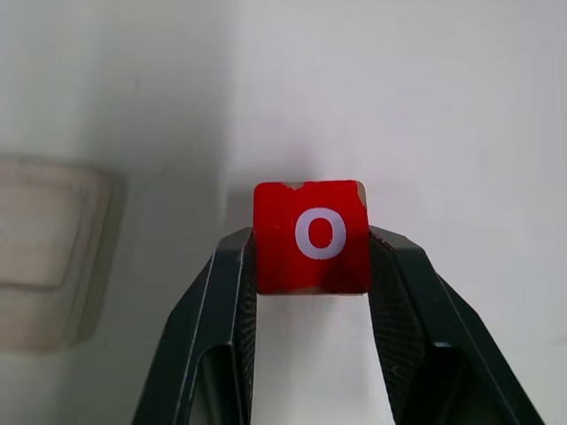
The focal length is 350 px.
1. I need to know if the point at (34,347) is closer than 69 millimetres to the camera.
No
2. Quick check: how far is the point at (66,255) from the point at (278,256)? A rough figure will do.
78 millimetres
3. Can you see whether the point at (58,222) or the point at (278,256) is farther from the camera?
The point at (58,222)
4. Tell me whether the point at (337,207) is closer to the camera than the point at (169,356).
No
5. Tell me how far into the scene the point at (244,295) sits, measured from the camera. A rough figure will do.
69 millimetres
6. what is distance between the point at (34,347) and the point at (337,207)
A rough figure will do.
110 millimetres
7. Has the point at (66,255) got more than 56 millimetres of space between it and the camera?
Yes
